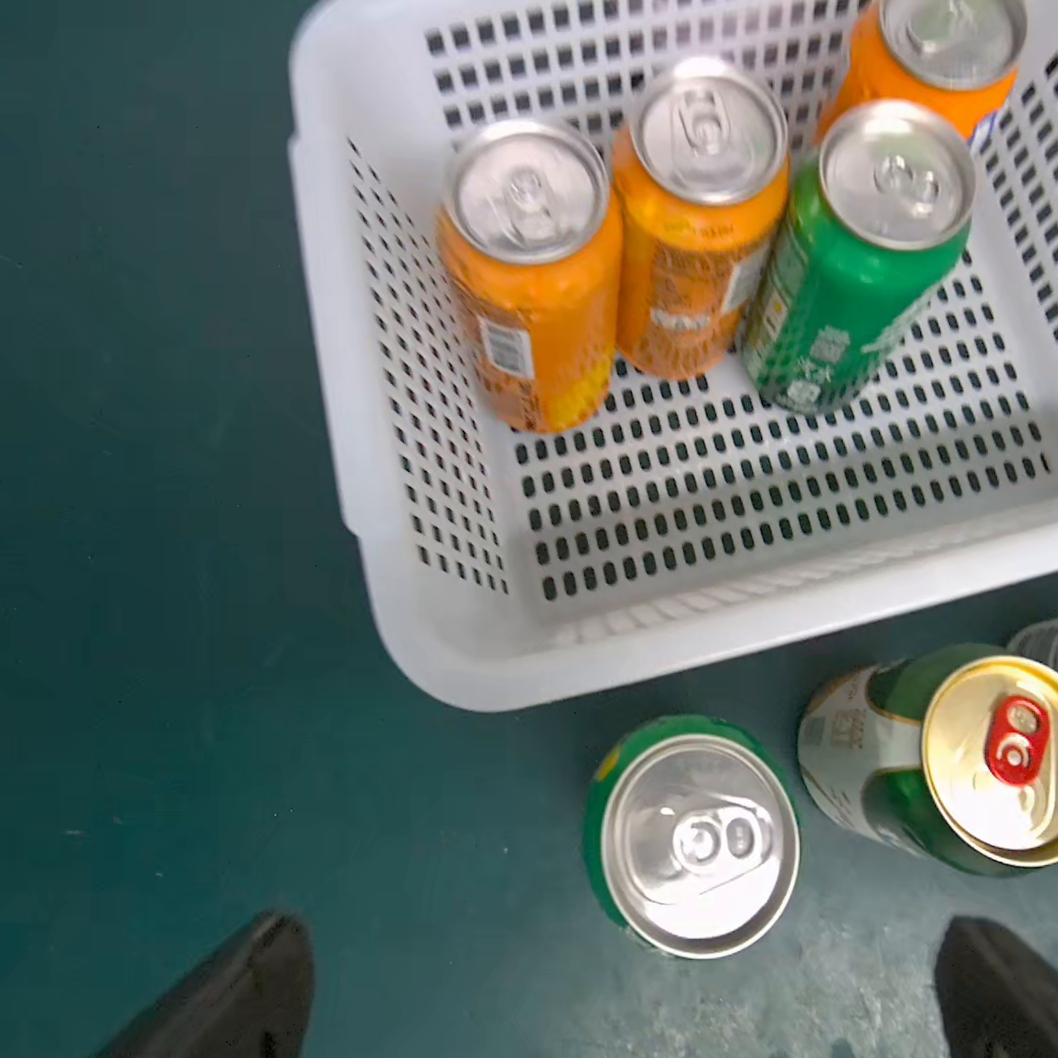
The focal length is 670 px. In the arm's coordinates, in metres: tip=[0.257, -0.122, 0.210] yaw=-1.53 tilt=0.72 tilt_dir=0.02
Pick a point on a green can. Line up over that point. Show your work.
Green can: at (700, 841)
Spot straight below the gripper: (618, 859)
Gap right in the image ≈ 0.023 m
Gap up in the image ≈ 0.005 m
Image right, in the arm's axes = (cos(yaw), sin(yaw)) = (cos(-1.53), sin(-1.53)) = (0.041, -0.999)
Image up, in the arm's axes = (-sin(yaw), cos(yaw)) = (0.999, 0.041)
Move = gap right * image right + gap up * image up = 0.023 * (0.041, -0.999) + 0.005 * (0.999, 0.041) = (0.006, -0.023) m
Goal = tip + move = (0.257, -0.122) + (0.006, -0.023) = (0.263, -0.145) m
Length of the move = sqrt(0.006^2 + (-0.023)^2) = 0.024 m
Lined up before the move (within 0.02 m)? 0.024 >= 0.02, so no
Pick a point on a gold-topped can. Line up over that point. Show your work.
Gold-topped can: at (1016, 760)
Spot straight below the gripper: (618, 859)
Gap right in the image ≈ 0.113 m
Gap up in the image ≈ 0.024 m
Image right, in the arm's axes = (cos(yaw), sin(yaw)) = (cos(-1.53), sin(-1.53)) = (0.041, -0.999)
Image up, in the arm's axes = (-sin(yaw), cos(yaw)) = (0.999, 0.041)
Move = gap right * image right + gap up * image up = 0.113 * (0.041, -0.999) + 0.024 * (0.999, 0.041) = (0.029, -0.112) m
Goal = tip + move = (0.257, -0.122) + (0.029, -0.112) = (0.286, -0.234) m
Length of the move = sqrt(0.029^2 + (-0.112)^2) = 0.116 m
Lined up before the move (within 0.02 m)? 0.116 >= 0.02, so no
